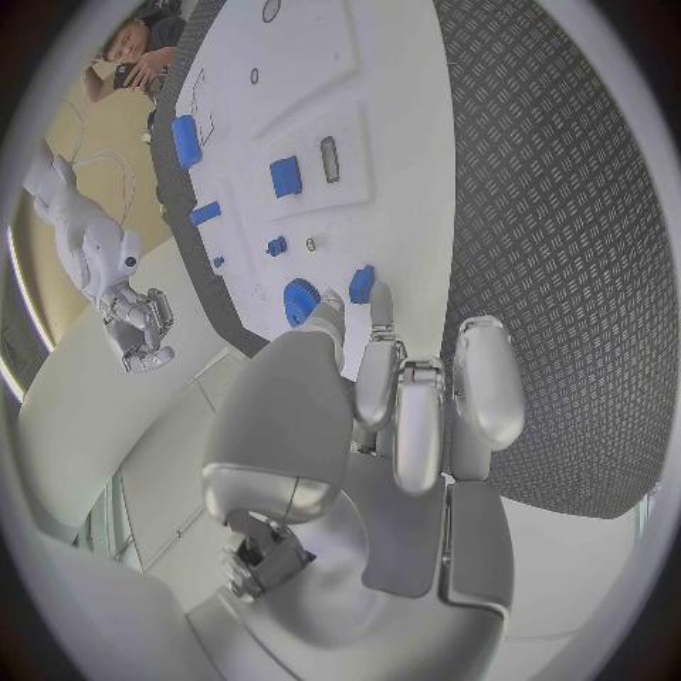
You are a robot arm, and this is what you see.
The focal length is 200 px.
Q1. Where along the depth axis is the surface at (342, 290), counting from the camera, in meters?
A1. Roughly 0.168 meters

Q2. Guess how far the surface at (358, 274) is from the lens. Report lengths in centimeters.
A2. Roughly 13.3 centimeters

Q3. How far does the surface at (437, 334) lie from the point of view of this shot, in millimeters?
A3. Roughly 132 millimeters

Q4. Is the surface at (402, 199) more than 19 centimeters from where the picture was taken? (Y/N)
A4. N

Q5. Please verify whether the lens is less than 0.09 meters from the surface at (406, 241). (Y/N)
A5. N

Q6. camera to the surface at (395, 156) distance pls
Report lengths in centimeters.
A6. Roughly 8.7 centimeters

